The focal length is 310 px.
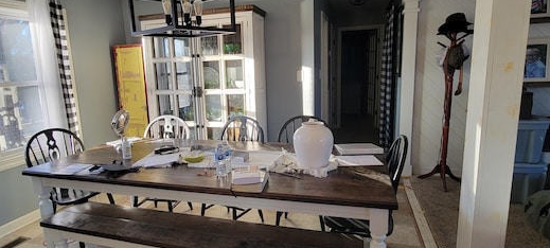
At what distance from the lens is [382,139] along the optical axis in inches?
172

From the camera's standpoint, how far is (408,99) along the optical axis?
333 centimetres

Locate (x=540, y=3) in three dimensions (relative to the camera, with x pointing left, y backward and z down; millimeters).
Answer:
(-2427, -2894, -1103)

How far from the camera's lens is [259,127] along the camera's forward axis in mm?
2526

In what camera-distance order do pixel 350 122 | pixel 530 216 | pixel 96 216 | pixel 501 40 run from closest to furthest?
1. pixel 501 40
2. pixel 96 216
3. pixel 530 216
4. pixel 350 122

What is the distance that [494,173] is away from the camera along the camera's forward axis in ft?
4.91

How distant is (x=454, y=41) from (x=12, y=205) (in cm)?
420

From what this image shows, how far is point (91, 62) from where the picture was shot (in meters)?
3.30

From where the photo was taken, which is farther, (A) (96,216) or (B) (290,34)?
(B) (290,34)

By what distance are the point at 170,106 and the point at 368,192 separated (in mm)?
2592

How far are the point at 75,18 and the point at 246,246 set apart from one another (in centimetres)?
301

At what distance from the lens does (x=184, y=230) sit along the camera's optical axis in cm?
175

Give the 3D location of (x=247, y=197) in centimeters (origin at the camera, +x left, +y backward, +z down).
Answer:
(14, -150, 36)

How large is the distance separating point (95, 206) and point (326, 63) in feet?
11.4

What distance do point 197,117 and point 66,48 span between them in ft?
4.74

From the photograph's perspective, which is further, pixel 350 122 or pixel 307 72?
pixel 350 122

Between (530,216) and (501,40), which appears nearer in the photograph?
(501,40)

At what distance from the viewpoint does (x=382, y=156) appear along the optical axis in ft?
6.55

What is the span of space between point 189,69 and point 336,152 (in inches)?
75.1

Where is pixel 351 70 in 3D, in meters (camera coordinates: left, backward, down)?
(-1.94, -7.92, -1.37)

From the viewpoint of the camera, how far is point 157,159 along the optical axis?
6.45 feet

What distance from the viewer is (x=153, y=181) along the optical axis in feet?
5.30

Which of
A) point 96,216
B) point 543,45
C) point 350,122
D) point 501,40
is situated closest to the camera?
point 501,40
